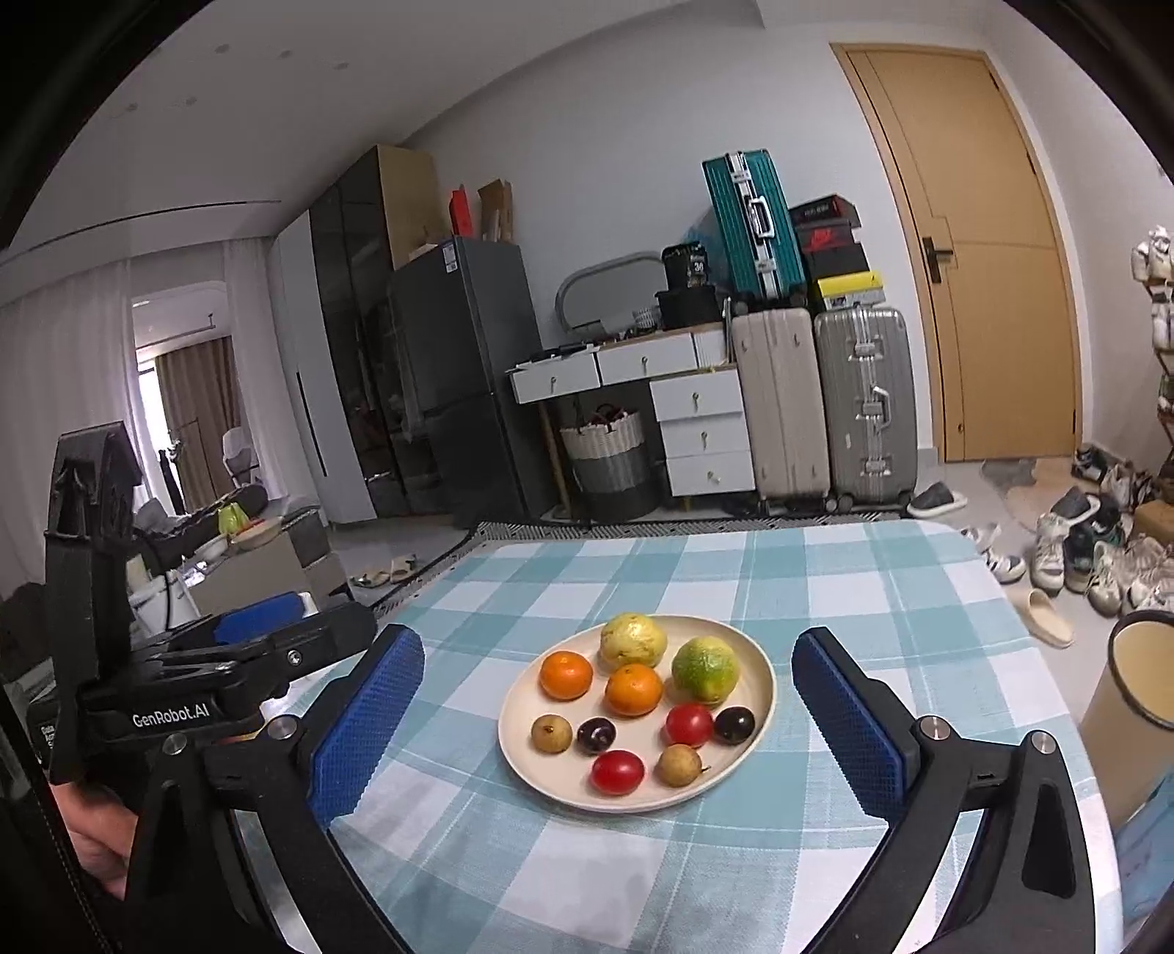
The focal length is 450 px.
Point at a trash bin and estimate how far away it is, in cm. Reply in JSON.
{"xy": [609, 452], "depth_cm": 184.8}
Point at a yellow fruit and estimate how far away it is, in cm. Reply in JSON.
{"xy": [633, 637], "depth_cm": 33.3}
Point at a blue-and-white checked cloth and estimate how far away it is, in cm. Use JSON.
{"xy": [470, 862], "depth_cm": 20.0}
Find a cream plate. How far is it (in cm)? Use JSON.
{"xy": [560, 776], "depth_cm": 26.0}
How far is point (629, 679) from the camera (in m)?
0.299
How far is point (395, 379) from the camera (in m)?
2.300
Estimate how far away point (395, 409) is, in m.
2.375
